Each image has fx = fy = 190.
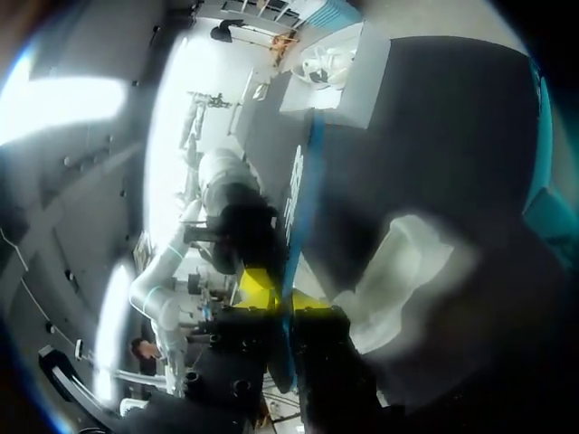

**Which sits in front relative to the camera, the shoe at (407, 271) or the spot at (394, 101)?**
The shoe at (407, 271)

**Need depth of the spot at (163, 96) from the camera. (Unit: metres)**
2.90 m

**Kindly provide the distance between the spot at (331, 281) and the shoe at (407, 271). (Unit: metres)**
0.26 m

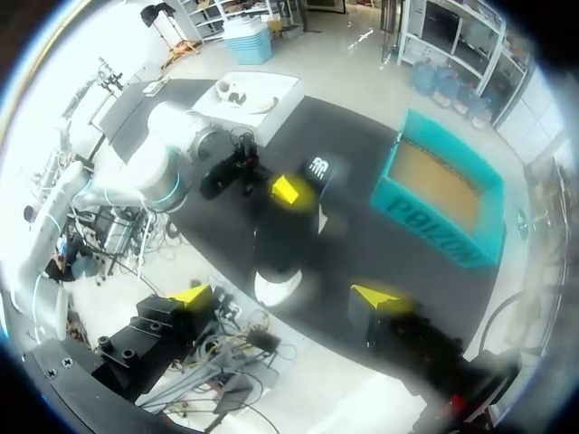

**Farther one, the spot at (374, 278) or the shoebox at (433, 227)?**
The spot at (374, 278)

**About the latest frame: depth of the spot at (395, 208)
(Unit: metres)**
0.42 m

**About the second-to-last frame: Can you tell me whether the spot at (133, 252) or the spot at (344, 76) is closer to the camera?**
The spot at (344, 76)

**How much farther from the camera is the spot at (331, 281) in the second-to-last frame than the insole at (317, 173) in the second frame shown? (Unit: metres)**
0.12 m

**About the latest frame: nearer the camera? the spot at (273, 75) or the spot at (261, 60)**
The spot at (273, 75)

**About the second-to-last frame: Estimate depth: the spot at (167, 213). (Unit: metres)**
4.27 m

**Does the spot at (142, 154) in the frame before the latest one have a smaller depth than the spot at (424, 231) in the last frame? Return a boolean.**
False

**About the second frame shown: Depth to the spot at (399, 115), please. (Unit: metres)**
1.42 m

